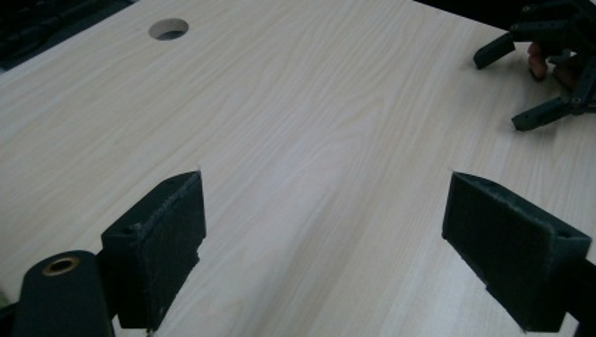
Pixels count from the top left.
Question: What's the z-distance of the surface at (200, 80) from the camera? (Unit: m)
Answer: Around 0.334 metres.

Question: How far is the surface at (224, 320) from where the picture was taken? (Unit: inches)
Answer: Around 8.0 inches.

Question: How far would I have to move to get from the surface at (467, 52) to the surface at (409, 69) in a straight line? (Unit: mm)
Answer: Around 86 millimetres.

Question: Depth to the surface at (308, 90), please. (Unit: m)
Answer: Around 0.328 metres.

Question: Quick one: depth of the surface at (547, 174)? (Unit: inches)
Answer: Around 10.8 inches.

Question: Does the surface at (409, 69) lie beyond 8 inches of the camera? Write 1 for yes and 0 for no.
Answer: 1

